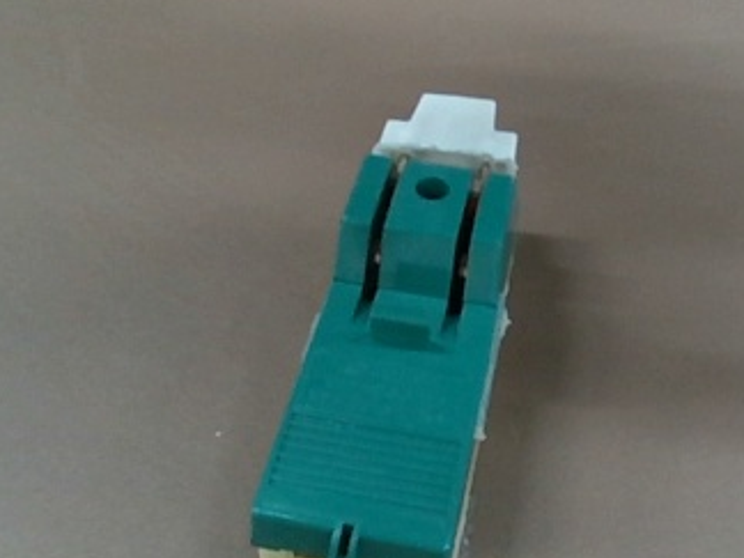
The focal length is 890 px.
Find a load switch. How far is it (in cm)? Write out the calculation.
Location: (393, 370)
Edges: (312, 326), (497, 364)
Apparent span = √((497 - 312)² + (364 - 326)²) = 189 px
Actual span ≈ 4.5 cm
Distance = focal length · actual span / apparent span = 890 · 4.5 / 189 = 21.2 cm
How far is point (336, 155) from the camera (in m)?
0.308
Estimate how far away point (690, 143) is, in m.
0.319
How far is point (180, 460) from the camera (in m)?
0.225
